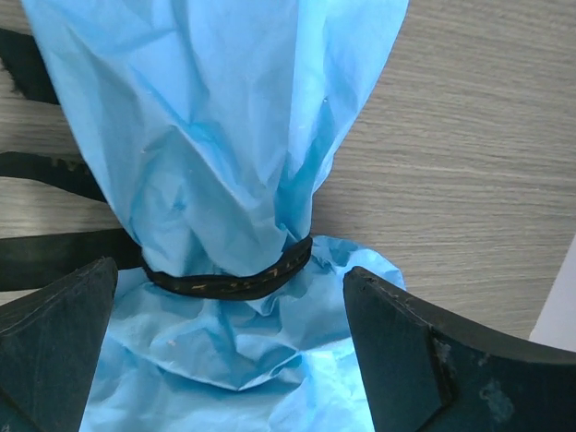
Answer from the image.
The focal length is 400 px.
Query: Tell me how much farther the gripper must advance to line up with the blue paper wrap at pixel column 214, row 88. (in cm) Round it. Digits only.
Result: 3
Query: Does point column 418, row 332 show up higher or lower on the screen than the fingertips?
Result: lower
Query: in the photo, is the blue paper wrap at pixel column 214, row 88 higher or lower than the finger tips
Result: higher
